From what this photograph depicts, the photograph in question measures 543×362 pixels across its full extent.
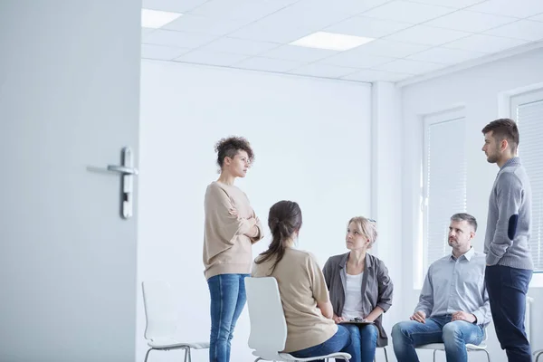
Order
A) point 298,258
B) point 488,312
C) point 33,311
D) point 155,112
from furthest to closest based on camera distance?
point 155,112, point 488,312, point 298,258, point 33,311

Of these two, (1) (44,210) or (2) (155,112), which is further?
(2) (155,112)

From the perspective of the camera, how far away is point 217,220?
505 cm

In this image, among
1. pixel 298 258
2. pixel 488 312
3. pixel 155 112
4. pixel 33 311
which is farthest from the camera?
pixel 155 112

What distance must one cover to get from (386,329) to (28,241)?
6104 millimetres

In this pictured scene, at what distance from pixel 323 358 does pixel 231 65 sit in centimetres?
390

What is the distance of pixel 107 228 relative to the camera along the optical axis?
2916 mm

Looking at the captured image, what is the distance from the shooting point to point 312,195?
8.24 metres

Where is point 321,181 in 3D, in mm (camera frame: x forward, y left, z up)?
(8305, -488, -4)

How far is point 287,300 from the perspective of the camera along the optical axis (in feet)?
14.5

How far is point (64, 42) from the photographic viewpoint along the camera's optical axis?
9.45 feet

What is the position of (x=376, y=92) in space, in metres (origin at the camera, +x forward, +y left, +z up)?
(8.60, -1.05, 0.89)

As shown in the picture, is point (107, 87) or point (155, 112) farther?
point (155, 112)

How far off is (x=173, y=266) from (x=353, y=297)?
248 centimetres

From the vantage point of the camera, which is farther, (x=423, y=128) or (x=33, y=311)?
(x=423, y=128)

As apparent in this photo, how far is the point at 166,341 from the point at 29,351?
295 centimetres

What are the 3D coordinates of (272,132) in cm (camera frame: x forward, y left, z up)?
(806, -1, 46)

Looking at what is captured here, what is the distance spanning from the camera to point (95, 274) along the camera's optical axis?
2885 millimetres

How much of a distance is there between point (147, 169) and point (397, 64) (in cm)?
248

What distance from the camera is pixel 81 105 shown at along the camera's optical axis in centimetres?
290

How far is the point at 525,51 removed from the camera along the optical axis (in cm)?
711

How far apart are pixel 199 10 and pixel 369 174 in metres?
3.08

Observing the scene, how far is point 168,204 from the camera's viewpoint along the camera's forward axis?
7469 millimetres
